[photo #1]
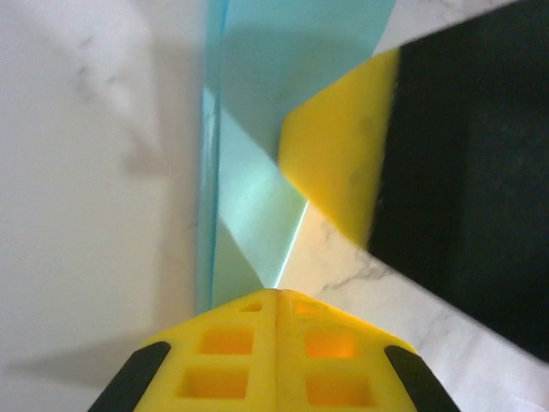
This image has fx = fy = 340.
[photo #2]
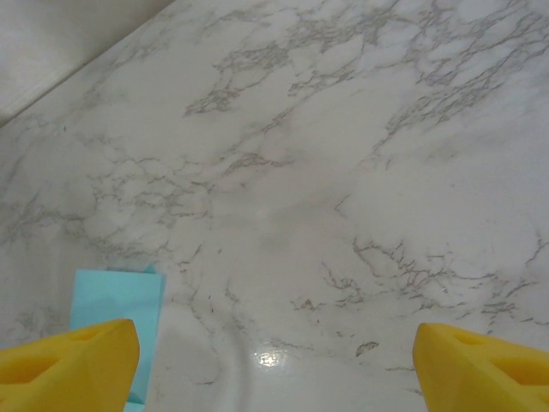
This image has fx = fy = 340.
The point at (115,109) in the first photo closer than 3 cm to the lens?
nope
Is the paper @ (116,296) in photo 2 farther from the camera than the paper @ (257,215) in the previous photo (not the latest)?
yep
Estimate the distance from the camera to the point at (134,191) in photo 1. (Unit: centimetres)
7.4
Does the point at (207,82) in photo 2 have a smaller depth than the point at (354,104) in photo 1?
nope
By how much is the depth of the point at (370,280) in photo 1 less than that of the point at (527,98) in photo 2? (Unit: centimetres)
7.0
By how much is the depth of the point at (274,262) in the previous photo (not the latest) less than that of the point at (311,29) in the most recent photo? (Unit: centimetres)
18.2
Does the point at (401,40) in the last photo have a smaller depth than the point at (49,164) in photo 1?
nope
